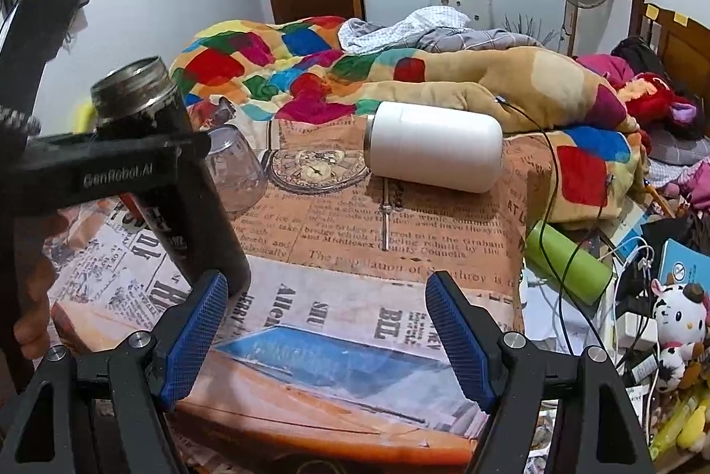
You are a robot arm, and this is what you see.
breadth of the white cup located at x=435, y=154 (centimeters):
8.1
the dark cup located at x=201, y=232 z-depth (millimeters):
219
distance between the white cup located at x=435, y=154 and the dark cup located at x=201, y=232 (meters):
0.222
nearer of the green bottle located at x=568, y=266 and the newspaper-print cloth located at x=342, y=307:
newspaper-print cloth
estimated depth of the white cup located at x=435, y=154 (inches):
11.5
